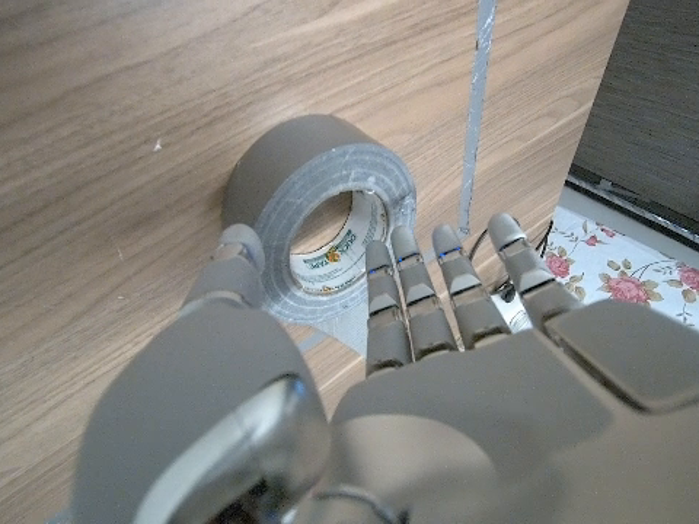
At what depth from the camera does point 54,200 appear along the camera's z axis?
16.8 centimetres

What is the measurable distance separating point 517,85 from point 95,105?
0.34 meters

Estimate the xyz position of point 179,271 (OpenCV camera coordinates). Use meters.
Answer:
(-0.114, 0.006, 0.224)

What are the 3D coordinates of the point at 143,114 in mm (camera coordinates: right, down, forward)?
(-103, -68, 169)

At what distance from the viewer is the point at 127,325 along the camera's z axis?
0.735ft

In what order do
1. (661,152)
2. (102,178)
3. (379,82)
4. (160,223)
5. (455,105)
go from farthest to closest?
(661,152) > (455,105) > (379,82) > (160,223) > (102,178)

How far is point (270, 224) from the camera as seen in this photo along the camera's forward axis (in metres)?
0.16

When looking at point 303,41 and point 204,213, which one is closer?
point 303,41

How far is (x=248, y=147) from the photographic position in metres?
0.21

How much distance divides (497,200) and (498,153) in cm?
6.8

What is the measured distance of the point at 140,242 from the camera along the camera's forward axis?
20.1 centimetres

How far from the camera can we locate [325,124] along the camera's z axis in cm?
19.5

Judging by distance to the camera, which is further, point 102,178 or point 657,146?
point 657,146

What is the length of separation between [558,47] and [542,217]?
262 mm

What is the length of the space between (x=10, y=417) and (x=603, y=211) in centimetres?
211.8

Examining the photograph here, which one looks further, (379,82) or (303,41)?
(379,82)

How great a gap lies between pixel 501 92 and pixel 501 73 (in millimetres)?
18

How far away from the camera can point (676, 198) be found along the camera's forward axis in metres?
1.40

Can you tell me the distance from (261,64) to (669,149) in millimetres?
1851

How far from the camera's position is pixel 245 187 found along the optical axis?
187 mm

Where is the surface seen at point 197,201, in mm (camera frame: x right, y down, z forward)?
(-94, -34, 206)

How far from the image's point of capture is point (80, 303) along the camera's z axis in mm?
201

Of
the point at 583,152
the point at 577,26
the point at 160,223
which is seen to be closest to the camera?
the point at 160,223
